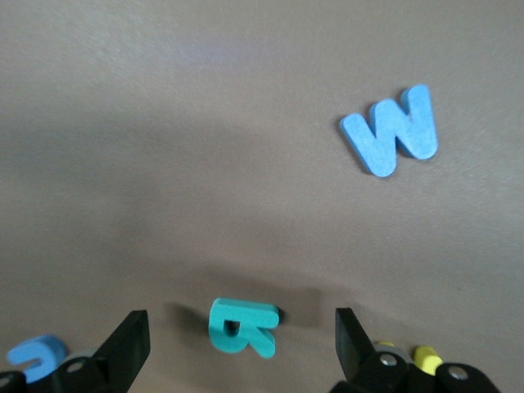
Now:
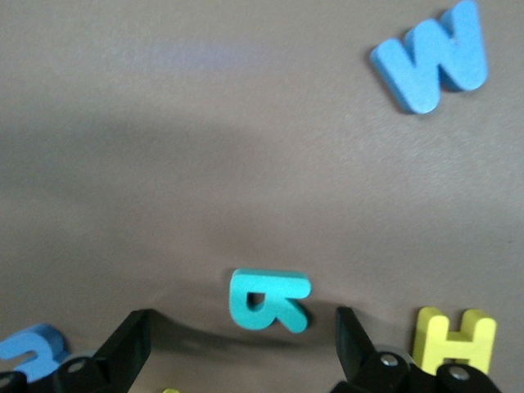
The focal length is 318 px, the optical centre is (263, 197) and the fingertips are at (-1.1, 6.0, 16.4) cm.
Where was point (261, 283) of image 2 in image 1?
[237, 313]
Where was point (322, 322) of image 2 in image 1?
[290, 349]
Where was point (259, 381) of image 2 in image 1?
out of view
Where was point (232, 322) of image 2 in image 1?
[211, 345]
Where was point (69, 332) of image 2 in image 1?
[70, 343]
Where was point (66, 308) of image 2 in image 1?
[68, 320]
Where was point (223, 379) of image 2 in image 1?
out of view
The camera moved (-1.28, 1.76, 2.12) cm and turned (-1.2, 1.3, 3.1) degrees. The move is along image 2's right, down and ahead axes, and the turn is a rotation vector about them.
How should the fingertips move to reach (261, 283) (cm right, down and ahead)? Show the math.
Same point in image 1: (237, 313)
Lens distortion: small
Without the rotation = (237, 313) rotated by (1.2, -1.3, -3.1) degrees = (236, 307)
Disparity in x = 236 − 261 = -25 px
Pixels from centre = 236 − 263 = -27 px
Depth = (focal length × move right − pixels from centre × move ahead) ÷ disparity = (318 × (-1.28) − (-27) × 2.12) ÷ (-25) = (-407.04 − (-57.24)) ÷ (-25) = -349.8 ÷ (-25) = 14.0 cm
Right of the camera = (x − centre x) × depth ÷ focal length = (261 − 263) × 14.0 ÷ 318 = -0.1 cm
Down from the camera = (y − centre y) × depth ÷ focal length = (283 − 197) × 14.0 ÷ 318 = 3.8 cm
Offset = (right, down, depth) − fingertips = (-0.1, 3.8, 14.0) − (-1.1, 6.0, 16.4) = (1.0, -2.2, -2.4) cm
Between the fingers? no
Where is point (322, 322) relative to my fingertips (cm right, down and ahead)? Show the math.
Same point in image 1: (290, 349)
Lens distortion: small
Without the rotation = (290, 349) rotated by (1.2, -1.3, -3.1) degrees = (290, 339)
Disparity in x = 290 − 322 = -32 px
Pixels from centre = 290 − 263 = 27 px
Depth = (focal length × move right − pixels from centre × move ahead) ÷ disparity = (318 × (-1.28) − 27 × 2.12) ÷ (-32) = (-407.04 − 57.24) ÷ (-32) = -464.28 ÷ (-32) = 14.5 cm
Right of the camera = (x − centre x) × depth ÷ focal length = (322 − 263) × 14.5 ÷ 318 = 2.7 cm
Down from the camera = (y − centre y) × depth ÷ focal length = (322 − 197) × 14.5 ÷ 318 = 5.7 cm
Offset = (right, down, depth) − fingertips = (2.7, 5.7, 14.5) − (-1.1, 6.0, 16.4) = (3.8, -0.3, -1.9) cm
Between the fingers? maybe
